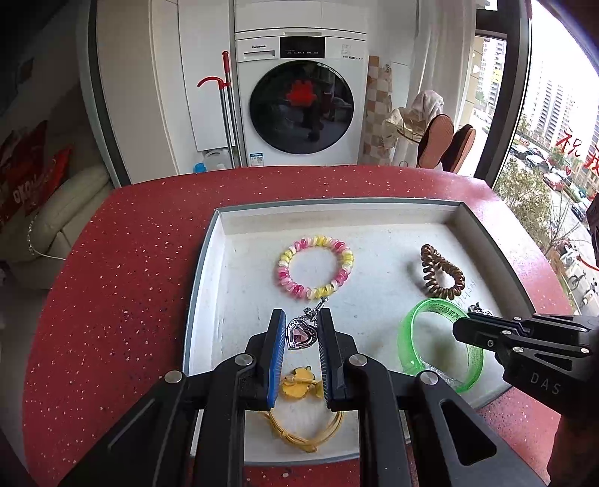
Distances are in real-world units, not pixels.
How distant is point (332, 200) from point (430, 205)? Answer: About 121 millimetres, straight-line.
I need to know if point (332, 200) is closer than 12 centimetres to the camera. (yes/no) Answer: No
